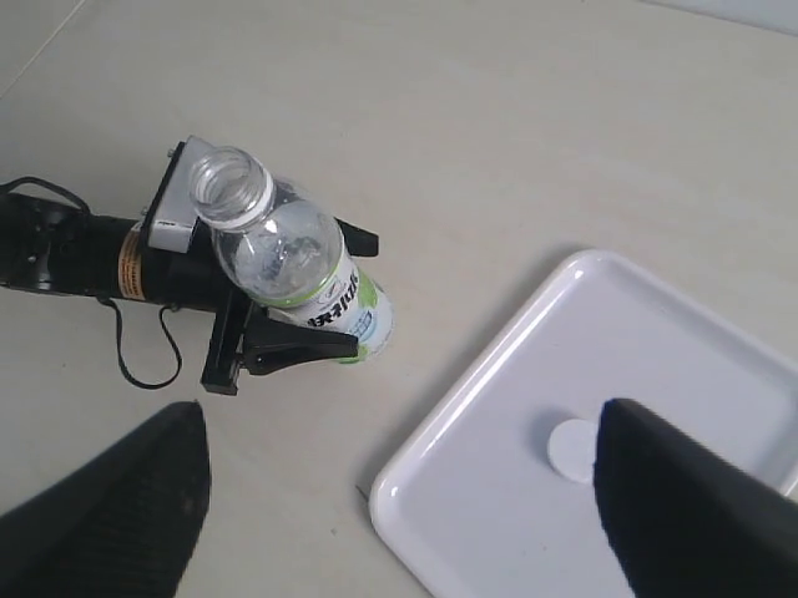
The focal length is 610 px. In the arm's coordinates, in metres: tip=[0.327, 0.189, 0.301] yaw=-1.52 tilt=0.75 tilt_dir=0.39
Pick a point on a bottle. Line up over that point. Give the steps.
Bottle: pixel (281, 249)
Where the gripper would land: (531, 485)
Offset right in the image ~ -0.099 m
Offset up in the image ~ 0.103 m
Image right, in the arm's axes = (cos(yaw), sin(yaw)) = (cos(-1.52), sin(-1.52)) = (0.051, -0.999)
Image up, in the arm's axes = (-sin(yaw), cos(yaw)) = (0.999, 0.051)
Move = offset right * image right + offset up * image up = -0.099 * (0.051, -0.999) + 0.103 * (0.999, 0.051) = (0.098, 0.104) m
Target = tip + move = (0.327, 0.189) + (0.098, 0.104) = (0.425, 0.293) m
Length of the move = sqrt(0.098**2 + 0.104**2) = 0.143 m
Lined up before moving (within 0.02 m)? 0.143 >= 0.02, so no
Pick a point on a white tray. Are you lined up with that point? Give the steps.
White tray: pixel (471, 507)
Where the gripper would land: (531, 485)
Offset right in the image ~ -0.041 m
Offset up in the image ~ -0.015 m
Image right, in the arm's axes = (cos(yaw), sin(yaw)) = (cos(-1.52), sin(-1.52)) = (0.051, -0.999)
Image up, in the arm's axes = (-sin(yaw), cos(yaw)) = (0.999, 0.051)
Move = offset right * image right + offset up * image up = -0.041 * (0.051, -0.999) + (-0.015) * (0.999, 0.051) = (-0.017, 0.040) m
Target = tip + move = (0.327, 0.189) + (-0.017, 0.040) = (0.310, 0.229) m
Length of the move = sqrt((-0.017)**2 + 0.040**2) = 0.043 m
Lined up (within 0.02 m)? 0.043 >= 0.02, so no
